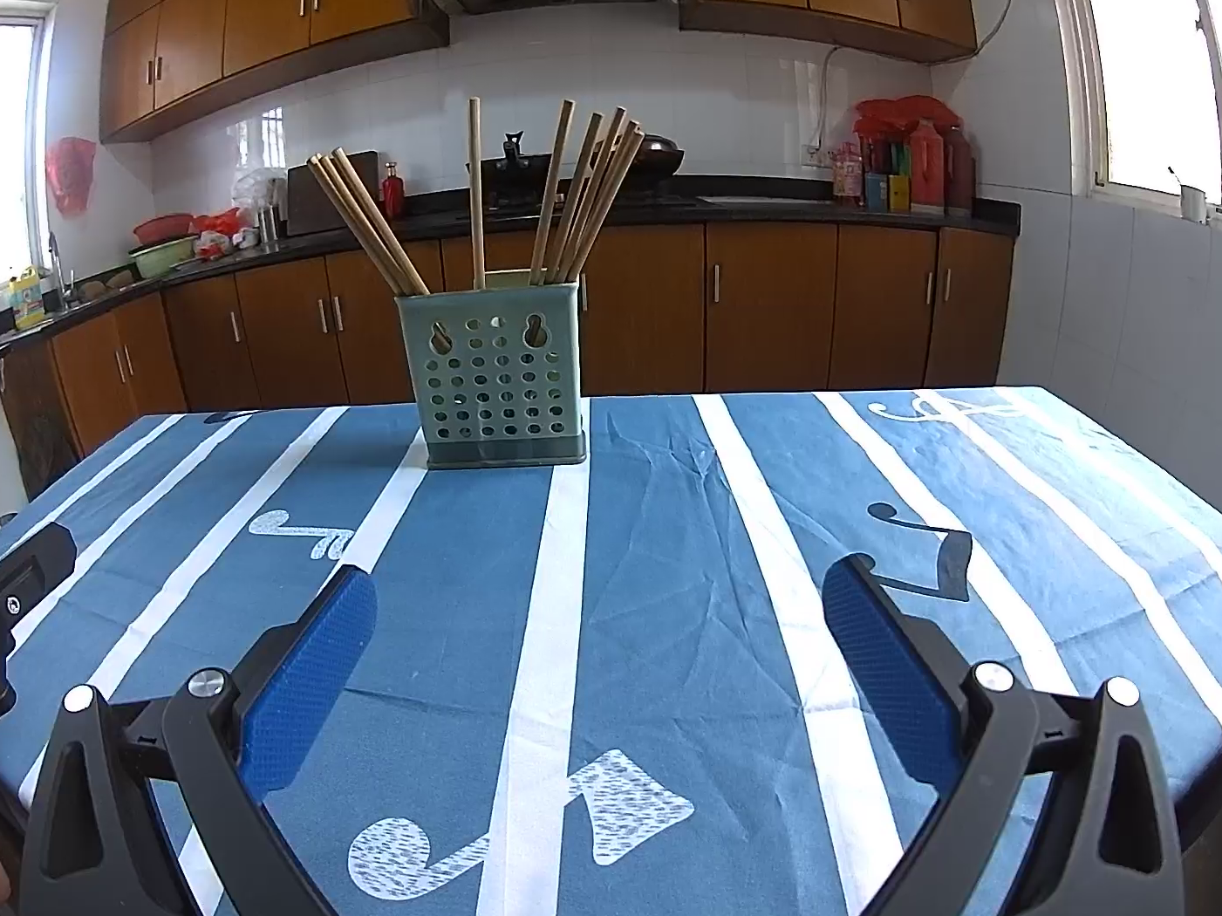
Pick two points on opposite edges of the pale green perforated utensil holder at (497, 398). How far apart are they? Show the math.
Physical size ≈ 13.0 cm
Edge pixels: (411, 374), (578, 364)
Size in the image = √((578 - 411)² + (374 - 364)²) = 167 px
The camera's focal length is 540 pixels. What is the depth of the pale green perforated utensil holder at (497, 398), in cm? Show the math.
Distance = focal length × physical size / size in the image = 540 × 13.0 / 167 = 42.0 cm
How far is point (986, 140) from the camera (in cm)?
149.0
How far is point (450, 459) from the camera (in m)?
0.436
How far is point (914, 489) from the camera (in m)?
0.371
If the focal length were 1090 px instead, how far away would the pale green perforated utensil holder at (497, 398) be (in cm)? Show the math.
Distance = focal length × physical size / size in the image = 1090 × 13.0 / 167 = 84.9 cm
